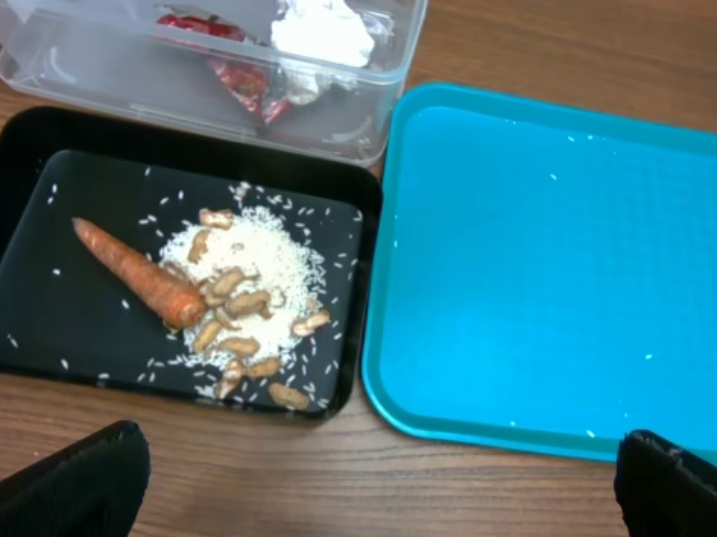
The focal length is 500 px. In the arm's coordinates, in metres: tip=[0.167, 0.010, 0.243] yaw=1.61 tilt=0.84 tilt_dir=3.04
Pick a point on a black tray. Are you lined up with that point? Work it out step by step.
Black tray: at (84, 152)
Where the gripper would land if lowered vertically: (324, 463)
Gap right in the picture ≈ -0.195 m
Gap up in the picture ≈ 0.221 m
Picture right, in the arm's axes = (cos(yaw), sin(yaw)) = (cos(1.61), sin(1.61)) = (-0.039, 0.999)
Picture up, in the arm's axes = (-sin(yaw), cos(yaw)) = (-0.999, -0.039)
Move = gap right × picture right + gap up × picture up = -0.195 × (-0.039, 0.999) + 0.221 × (-0.999, -0.039) = (-0.213, -0.203) m
Goal = tip + move = (0.167, 0.010) + (-0.213, -0.203) = (-0.046, -0.193) m
Distance to move = √((-0.213)² + (-0.203)²) = 0.294 m
Lined up (within 0.02 m)? 0.294 ≥ 0.02, so no
